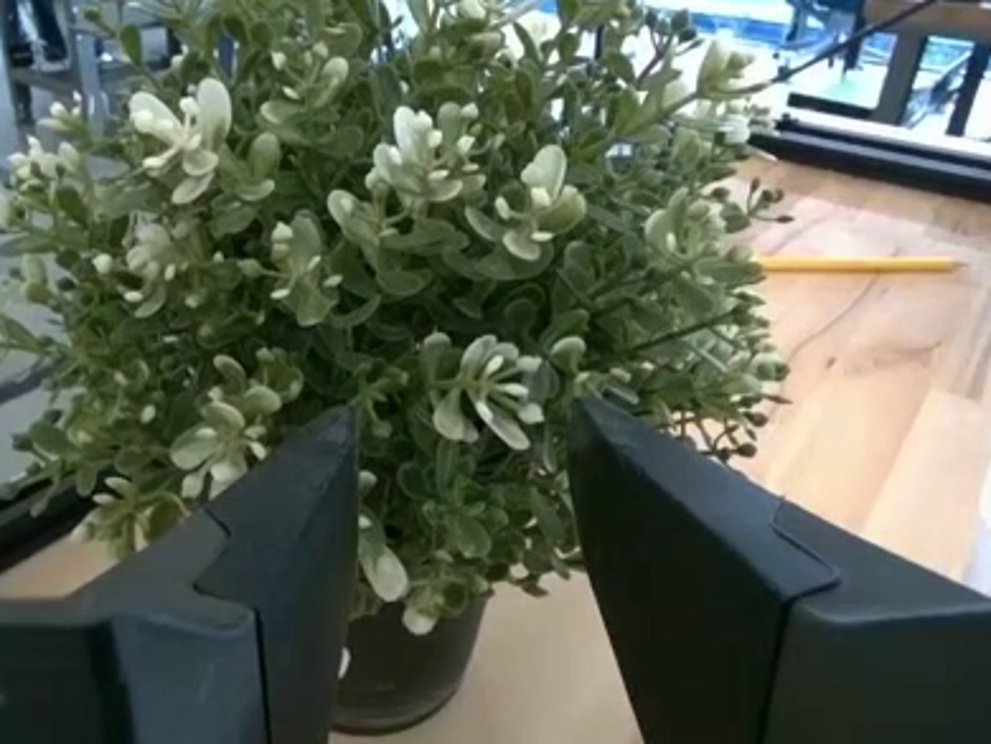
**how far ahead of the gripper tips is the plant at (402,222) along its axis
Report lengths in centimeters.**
4 cm

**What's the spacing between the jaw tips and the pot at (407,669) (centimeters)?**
15 cm

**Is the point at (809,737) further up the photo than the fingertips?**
no

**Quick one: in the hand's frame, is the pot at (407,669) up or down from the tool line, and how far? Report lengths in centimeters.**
down by 12 cm

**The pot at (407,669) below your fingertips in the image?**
yes

